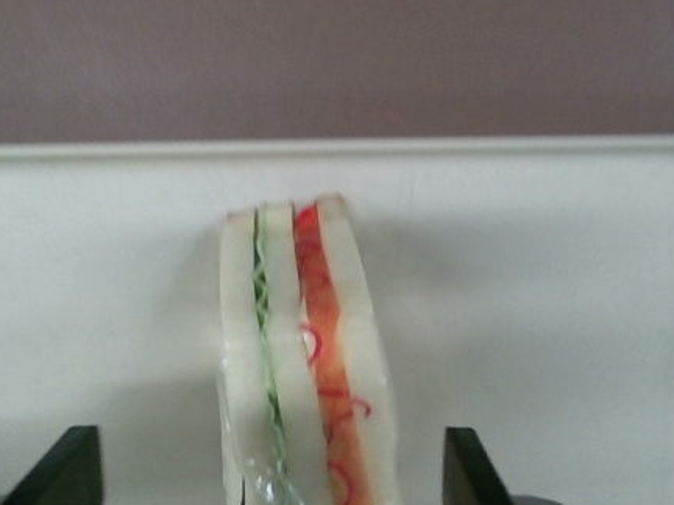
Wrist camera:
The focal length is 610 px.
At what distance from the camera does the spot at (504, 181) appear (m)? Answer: 0.249
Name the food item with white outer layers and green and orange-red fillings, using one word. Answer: Sandwich
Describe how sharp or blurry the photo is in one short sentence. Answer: The photo is slightly blurry and grainy.
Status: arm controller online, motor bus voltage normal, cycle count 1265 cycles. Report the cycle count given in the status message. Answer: 1265 cycles
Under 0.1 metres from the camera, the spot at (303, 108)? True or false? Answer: false
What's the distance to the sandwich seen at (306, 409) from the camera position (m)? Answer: 0.179
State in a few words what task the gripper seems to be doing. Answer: Picking up or placing a sandwich
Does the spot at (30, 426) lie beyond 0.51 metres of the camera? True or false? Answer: false
